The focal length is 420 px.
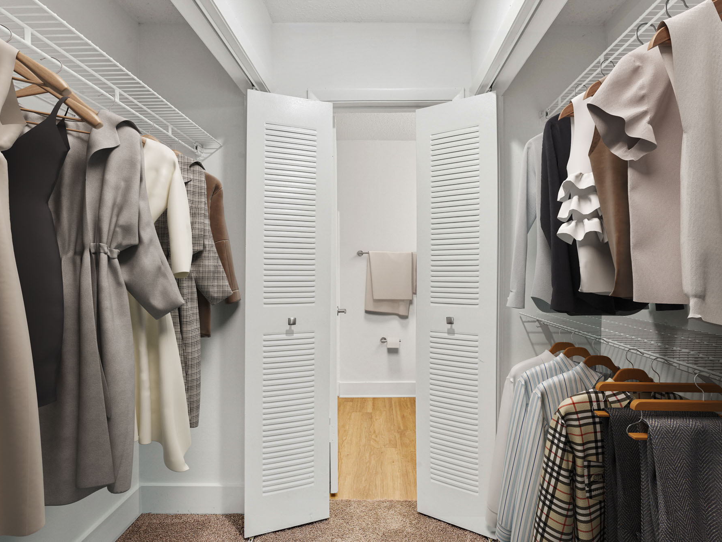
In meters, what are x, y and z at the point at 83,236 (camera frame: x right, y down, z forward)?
(-0.66, -0.08, 1.02)

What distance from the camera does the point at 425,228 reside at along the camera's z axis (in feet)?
6.49

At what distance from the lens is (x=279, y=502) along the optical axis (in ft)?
6.20

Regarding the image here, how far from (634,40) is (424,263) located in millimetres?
1172

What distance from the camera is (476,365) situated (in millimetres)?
1862

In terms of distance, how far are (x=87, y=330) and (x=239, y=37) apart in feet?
3.96

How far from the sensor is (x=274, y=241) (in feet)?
6.22

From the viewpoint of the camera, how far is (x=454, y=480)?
1.89 metres

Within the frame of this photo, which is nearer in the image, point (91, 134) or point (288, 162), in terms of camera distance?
point (91, 134)

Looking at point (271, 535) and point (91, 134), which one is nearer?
point (91, 134)

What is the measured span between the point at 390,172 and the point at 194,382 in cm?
263

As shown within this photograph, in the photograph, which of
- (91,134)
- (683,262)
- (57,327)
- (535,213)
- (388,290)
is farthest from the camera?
(388,290)

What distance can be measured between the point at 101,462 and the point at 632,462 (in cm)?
117

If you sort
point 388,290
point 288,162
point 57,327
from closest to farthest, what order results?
point 57,327, point 288,162, point 388,290

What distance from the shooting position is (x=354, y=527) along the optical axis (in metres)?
1.86

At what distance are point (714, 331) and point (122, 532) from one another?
7.96ft

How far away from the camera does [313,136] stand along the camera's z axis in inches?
77.2

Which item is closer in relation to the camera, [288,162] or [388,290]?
[288,162]

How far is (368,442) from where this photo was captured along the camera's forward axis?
9.21 ft

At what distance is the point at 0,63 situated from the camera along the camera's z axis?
0.76 m

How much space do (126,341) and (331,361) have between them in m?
1.16

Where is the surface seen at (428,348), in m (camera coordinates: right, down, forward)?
(0.32, 0.37, 1.98)

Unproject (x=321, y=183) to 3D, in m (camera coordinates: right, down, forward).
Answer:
(-0.18, -0.41, 1.97)
